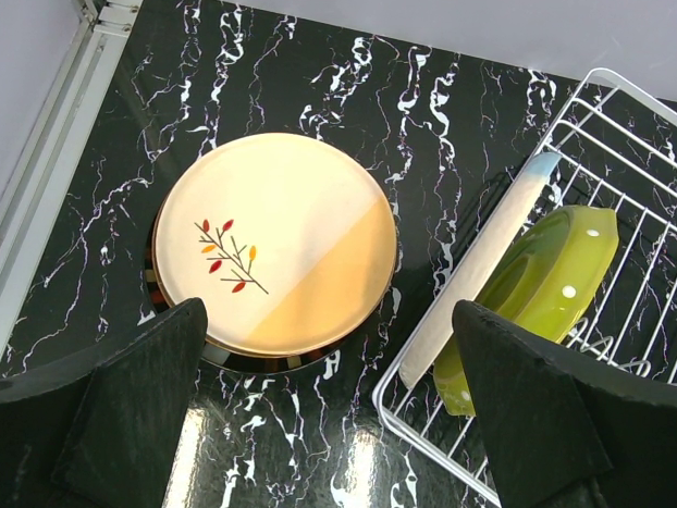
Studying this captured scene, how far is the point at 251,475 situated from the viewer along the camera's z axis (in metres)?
0.364

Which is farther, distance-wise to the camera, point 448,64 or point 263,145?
point 448,64

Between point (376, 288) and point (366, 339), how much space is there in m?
0.068

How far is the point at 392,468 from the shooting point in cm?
38.1

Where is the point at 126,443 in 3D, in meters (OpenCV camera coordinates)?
(-0.046, 0.041, 0.091)

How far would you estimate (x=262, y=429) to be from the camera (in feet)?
1.238

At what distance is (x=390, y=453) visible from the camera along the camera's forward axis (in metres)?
0.385

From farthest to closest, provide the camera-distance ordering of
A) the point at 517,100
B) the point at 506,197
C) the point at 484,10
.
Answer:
the point at 517,100 > the point at 484,10 > the point at 506,197

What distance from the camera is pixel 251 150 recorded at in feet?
1.306

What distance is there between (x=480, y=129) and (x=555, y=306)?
327 mm

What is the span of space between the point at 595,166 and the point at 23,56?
666mm

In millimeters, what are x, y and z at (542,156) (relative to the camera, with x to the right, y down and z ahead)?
(133, -64, 275)

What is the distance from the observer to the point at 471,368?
132mm

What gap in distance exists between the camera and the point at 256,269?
365 millimetres

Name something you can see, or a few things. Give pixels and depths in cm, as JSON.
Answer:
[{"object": "sprig motif", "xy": [236, 257], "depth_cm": 36.7}]

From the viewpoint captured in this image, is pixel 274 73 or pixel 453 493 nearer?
pixel 453 493

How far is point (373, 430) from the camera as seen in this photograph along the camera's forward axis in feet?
1.277

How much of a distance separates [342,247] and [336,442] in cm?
17.7
